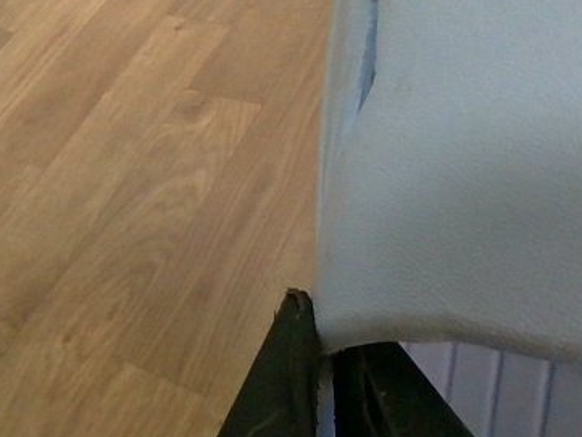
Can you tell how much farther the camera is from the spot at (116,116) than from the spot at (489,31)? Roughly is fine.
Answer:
695 mm.
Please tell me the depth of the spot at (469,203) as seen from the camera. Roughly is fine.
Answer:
73 mm.
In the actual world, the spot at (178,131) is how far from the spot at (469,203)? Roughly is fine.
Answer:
697 mm.
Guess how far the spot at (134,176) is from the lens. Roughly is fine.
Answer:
721 mm.
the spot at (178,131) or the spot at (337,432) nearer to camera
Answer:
The spot at (337,432).
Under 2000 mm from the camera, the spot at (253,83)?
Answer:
Yes.
